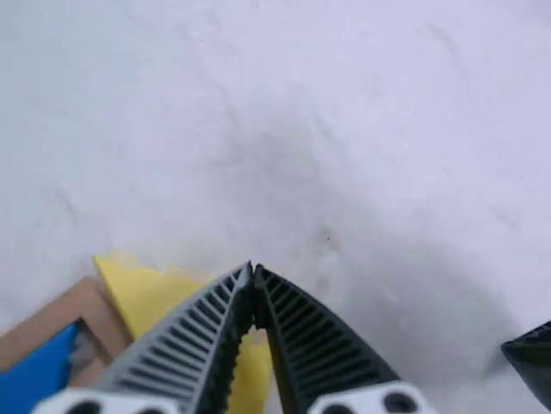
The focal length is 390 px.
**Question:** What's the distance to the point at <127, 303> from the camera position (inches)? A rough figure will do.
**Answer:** 5 inches

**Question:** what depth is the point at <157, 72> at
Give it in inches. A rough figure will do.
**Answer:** 6 inches

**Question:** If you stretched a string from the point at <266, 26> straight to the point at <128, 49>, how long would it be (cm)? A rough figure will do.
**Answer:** 6 centimetres

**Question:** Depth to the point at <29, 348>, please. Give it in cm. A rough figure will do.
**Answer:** 13 centimetres

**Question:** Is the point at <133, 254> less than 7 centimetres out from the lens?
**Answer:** no

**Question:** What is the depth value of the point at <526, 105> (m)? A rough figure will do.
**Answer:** 0.19 metres

